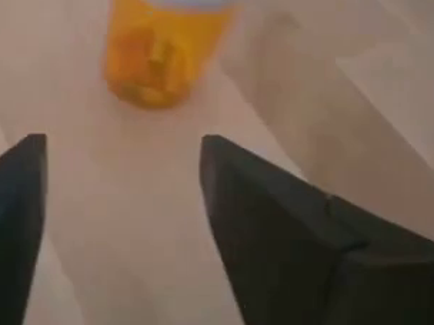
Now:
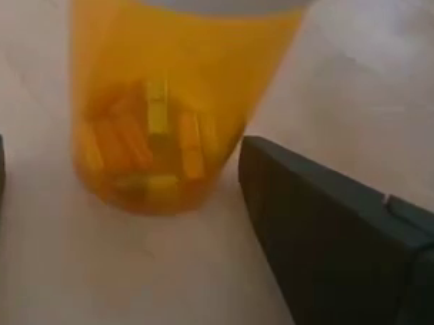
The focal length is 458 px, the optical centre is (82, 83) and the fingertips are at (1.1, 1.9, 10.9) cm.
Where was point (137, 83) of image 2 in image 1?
[149, 29]
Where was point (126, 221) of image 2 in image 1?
[130, 111]
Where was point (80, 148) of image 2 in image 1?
[108, 62]
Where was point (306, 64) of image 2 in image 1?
[259, 16]
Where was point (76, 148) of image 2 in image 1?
[105, 62]
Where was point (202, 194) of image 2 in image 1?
[177, 101]
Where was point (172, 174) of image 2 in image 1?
[157, 89]
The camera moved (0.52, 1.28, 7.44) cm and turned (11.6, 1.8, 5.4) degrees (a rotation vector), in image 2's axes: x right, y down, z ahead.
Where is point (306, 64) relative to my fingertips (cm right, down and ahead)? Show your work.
Match in image 1: (259, 16)
Lens distortion: small
With the camera's turn undone = (259, 16) rotated by (-11.6, -1.8, -5.4) degrees = (238, 94)
Shift in x = 238 − 306 = -68 px
Pixels from centre = 238 − 82 = 156 px
Depth = (focal length × move right − pixels from centre × move ahead) ÷ shift = (458 × 0.52 − 156 × 7.44) ÷ (-68) = (238.16 − 1160.64) ÷ (-68) = -922.48 ÷ (-68) = 13.6 cm
Right of the camera = (x − centre x) × depth ÷ focal length = (306 − 82) × 13.6 ÷ 458 = 6.7 cm
Down from the camera = (y − centre y) × depth ÷ focal length = (64 − 83) × 13.6 ÷ 458 = -0.6 cm
From the fingertips = (right, down, depth) − fingertips = (6.7, -0.6, 13.6) − (1.1, 1.9, 10.9) = (5.6, -2.5, 2.7) cm
Between the fingers? no
